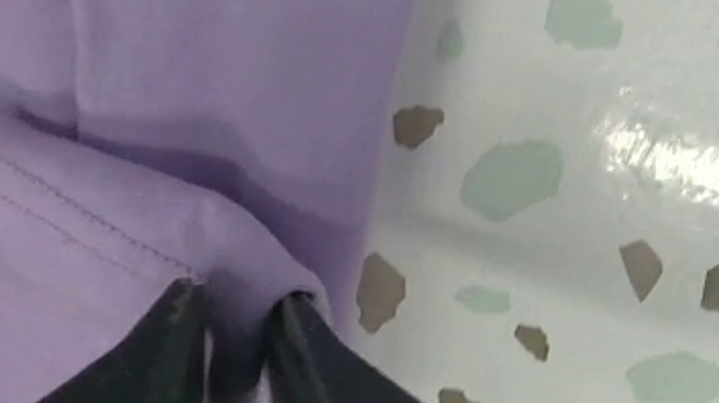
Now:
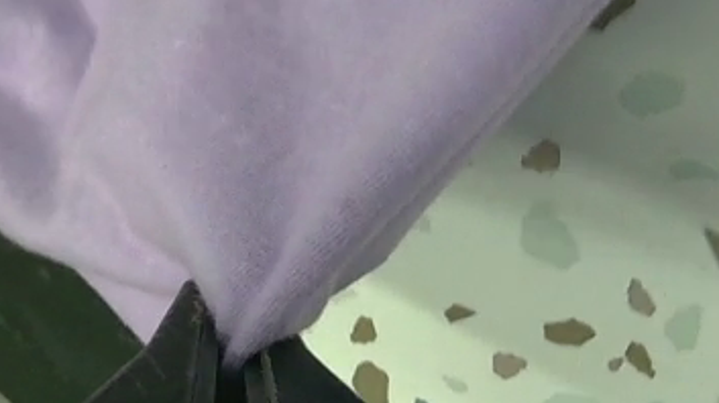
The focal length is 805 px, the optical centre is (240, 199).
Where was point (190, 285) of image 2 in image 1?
on the gripper
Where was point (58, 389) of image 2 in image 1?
out of view
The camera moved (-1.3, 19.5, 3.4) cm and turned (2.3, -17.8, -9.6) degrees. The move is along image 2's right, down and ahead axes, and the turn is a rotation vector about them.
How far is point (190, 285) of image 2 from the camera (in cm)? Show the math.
In image 1: it moves with the camera, so can't triangulate
Depth ≈ 14.2 cm
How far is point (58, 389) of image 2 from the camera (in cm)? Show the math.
In image 1: out of view, so can't triangulate
Depth ≈ 38.9 cm
